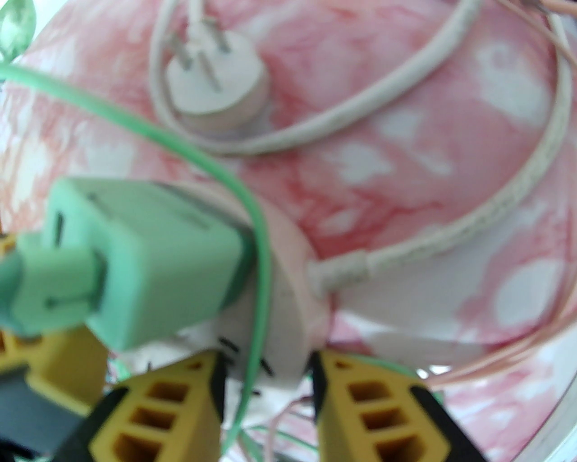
Operator: Which way and how far, horizontally and vertically, to line the fingers up with the white plug at pixel [217, 76]?
Robot: left: 19 millimeters, up: 85 millimeters
Operator: If the end effector travels 60 millimeters straight along where it's pointed, does it stop short of the white plug at pixel [217, 76]? (Y/N)
Robot: N
